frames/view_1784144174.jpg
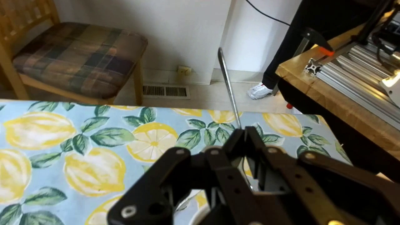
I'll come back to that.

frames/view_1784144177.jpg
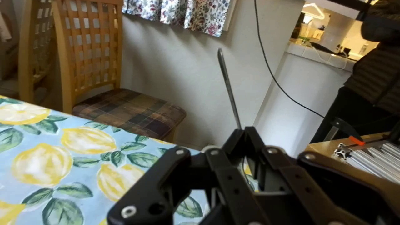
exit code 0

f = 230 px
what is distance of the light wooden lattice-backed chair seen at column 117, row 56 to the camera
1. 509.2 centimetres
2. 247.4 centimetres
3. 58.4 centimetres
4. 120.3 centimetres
4
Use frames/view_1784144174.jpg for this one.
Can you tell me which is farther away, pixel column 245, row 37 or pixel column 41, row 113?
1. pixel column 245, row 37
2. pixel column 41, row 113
1
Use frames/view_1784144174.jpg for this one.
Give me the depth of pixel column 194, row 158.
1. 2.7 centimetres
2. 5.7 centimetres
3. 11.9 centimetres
3
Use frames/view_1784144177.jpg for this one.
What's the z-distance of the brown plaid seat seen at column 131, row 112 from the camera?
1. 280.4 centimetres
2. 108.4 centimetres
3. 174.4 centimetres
2
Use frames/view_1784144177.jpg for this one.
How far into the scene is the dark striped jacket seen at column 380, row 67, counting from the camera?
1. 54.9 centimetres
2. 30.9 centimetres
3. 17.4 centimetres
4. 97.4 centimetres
4
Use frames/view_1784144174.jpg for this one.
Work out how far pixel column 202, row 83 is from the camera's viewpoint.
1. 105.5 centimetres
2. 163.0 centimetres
2
